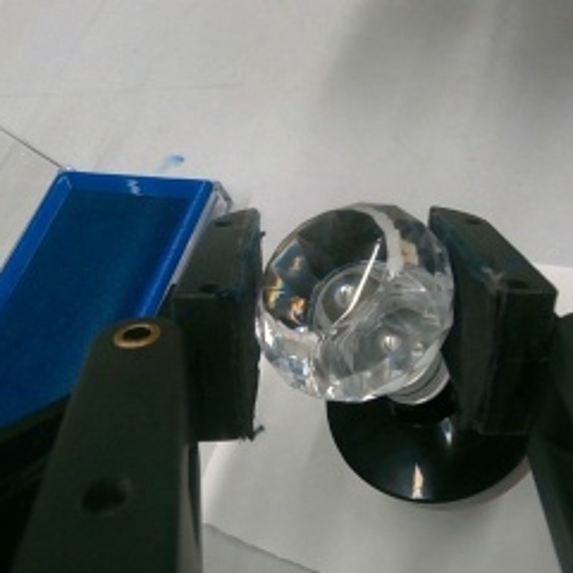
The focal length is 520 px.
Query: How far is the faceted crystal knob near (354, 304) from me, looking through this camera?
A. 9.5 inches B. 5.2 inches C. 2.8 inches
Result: C
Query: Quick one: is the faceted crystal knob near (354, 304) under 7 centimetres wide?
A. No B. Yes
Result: B
